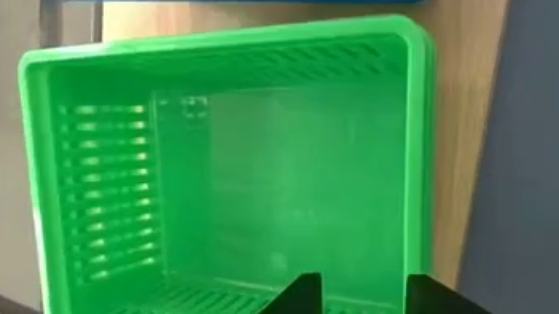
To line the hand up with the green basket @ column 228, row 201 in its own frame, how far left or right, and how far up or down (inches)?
Go 2.4 in to the left and 1.6 in down.

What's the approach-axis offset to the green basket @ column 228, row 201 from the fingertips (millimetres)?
Around 176 mm forward.

